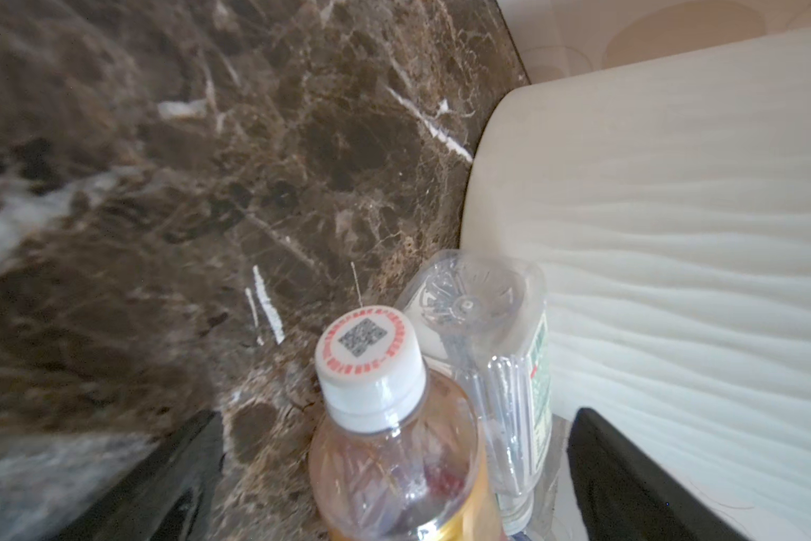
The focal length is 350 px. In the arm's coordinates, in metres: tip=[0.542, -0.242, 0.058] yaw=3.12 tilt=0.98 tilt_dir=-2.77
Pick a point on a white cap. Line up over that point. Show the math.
White cap: at (370, 366)
Spot straight below the gripper: (375, 424)
Error right in the image ≈ -0.001 m
Error up in the image ≈ 0.017 m
Image right, in the arm's axes = (cos(yaw), sin(yaw)) = (cos(3.12), sin(3.12)) = (-1.000, 0.022)
Image up, in the arm's axes = (-sin(yaw), cos(yaw)) = (-0.022, -1.000)
Move = error right * image right + error up * image up = -0.001 * (-1.000, 0.022) + 0.017 * (-0.022, -1.000) = (0.001, -0.017) m
Target = tip + move = (0.542, -0.242) + (0.001, -0.017) = (0.543, -0.259) m
Length of the move = sqrt(0.001^2 + (-0.017)^2) = 0.017 m
Lined up before the move (within 0.02 m)? 0.017 < 0.02, so yes
